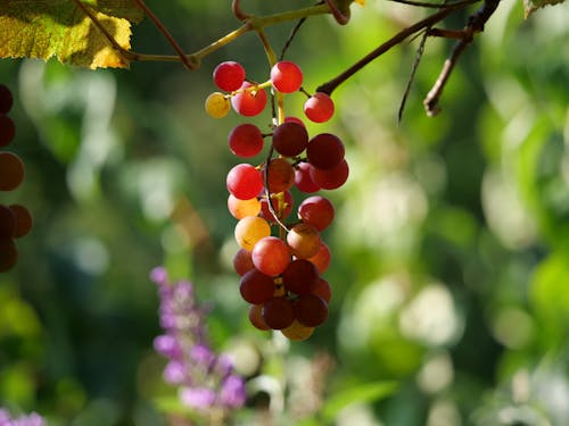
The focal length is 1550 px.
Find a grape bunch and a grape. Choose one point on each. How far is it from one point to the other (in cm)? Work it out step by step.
Grape bunch: pixel (271, 192), depth ≈ 75.0 cm
Grape: pixel (271, 256), depth ≈ 74.1 cm
Difference across the image ≈ 3.1 cm
Depth difference = 75.0 − 74.1 = 0.9 cm
Total distance = √(difference across the image² + depth difference²) = √(3.1² + 0.9²) = 3.2 cm
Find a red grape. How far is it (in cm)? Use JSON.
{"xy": [244, 182], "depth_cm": 75.0}
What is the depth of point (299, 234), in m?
0.746
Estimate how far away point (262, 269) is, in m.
0.743
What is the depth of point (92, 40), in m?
0.809
